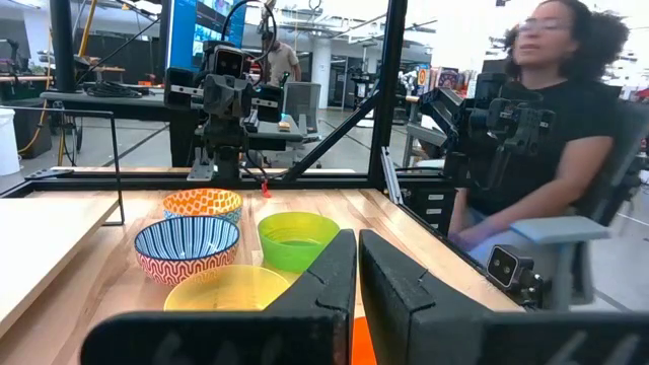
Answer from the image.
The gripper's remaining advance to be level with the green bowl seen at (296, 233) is thirty-six centimetres.
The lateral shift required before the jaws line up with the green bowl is six centimetres to the left.
